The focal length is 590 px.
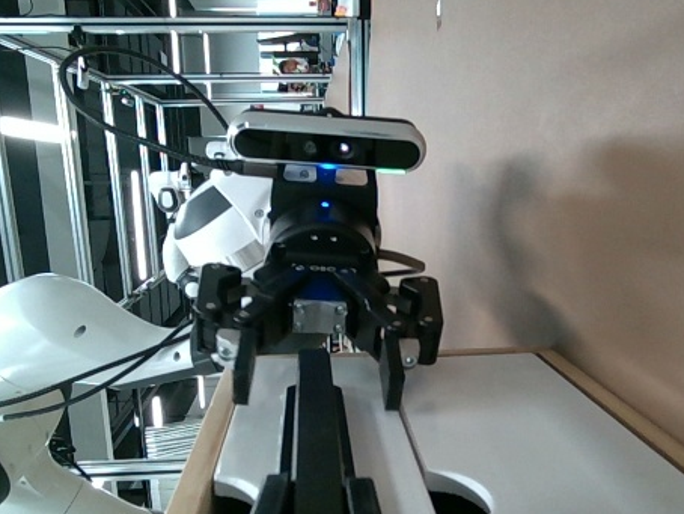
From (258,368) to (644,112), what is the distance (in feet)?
0.751

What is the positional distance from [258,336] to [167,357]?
25.3cm

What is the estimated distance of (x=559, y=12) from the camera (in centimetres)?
35.7

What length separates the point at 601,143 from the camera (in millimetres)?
304

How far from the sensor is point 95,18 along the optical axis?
184.5 cm

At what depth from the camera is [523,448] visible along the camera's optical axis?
0.716ft

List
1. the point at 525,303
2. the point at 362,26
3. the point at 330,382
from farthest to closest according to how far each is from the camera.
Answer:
the point at 362,26 > the point at 525,303 > the point at 330,382

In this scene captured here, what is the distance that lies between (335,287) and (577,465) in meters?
0.147

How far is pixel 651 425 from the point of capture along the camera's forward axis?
0.250 meters

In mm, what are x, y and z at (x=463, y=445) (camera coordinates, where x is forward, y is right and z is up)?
(221, 47, -74)

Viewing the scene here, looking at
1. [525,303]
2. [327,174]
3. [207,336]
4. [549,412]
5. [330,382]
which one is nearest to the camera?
[330,382]

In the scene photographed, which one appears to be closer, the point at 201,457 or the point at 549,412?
the point at 201,457

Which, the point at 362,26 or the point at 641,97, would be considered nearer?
the point at 641,97

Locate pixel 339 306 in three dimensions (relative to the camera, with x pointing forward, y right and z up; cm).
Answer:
(30.2, -0.1, -2.6)

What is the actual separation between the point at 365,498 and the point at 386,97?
1044 millimetres

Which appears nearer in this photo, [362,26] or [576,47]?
[576,47]

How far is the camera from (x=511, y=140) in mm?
442

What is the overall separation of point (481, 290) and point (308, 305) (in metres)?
0.258

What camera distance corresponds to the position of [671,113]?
24.4 cm

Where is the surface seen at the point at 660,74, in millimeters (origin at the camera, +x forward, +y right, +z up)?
(252, 138, 79)

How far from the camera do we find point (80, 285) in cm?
51.9

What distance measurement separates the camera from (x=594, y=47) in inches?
12.33

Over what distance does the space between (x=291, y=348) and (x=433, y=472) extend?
146 millimetres
